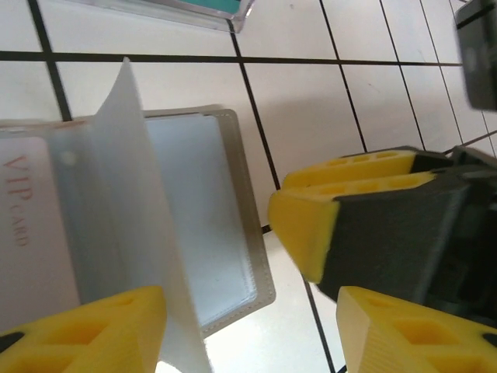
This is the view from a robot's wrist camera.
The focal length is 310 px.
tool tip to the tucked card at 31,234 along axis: 1.6 cm
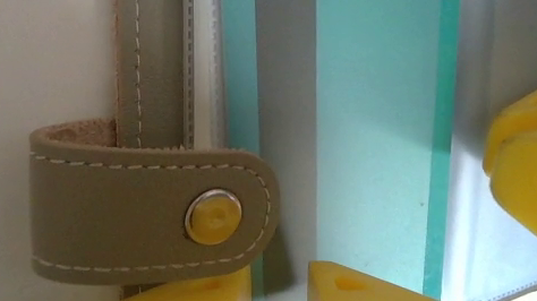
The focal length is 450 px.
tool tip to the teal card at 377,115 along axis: 1.8 cm
